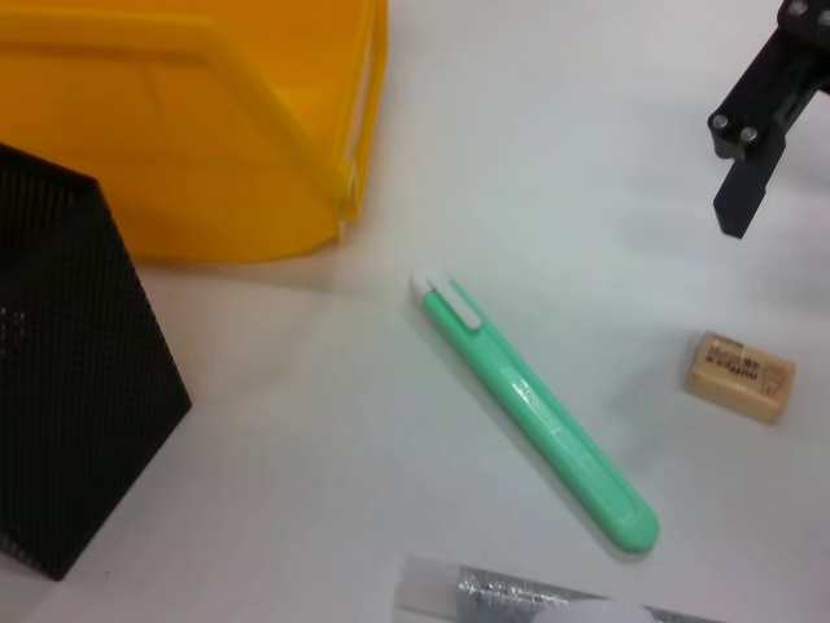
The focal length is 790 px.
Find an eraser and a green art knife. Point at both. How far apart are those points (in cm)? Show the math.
Eraser: at (739, 377), depth ~ 27.7 cm
Green art knife: at (537, 419), depth ~ 26.9 cm
Difference in the image plane ~ 7.3 cm
Depth difference = 27.7 - 26.9 = 0.8 cm
Total distance = sqrt(difference in the image plane**2 + depth difference**2) = sqrt(7.3**2 + 0.8**2) = 7.3 cm
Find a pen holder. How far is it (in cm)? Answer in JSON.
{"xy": [65, 390], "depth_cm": 21.3}
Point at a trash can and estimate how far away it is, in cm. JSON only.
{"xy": [195, 130], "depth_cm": 25.8}
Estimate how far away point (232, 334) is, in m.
0.303
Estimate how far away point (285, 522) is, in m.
0.258
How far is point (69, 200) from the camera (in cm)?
20.1
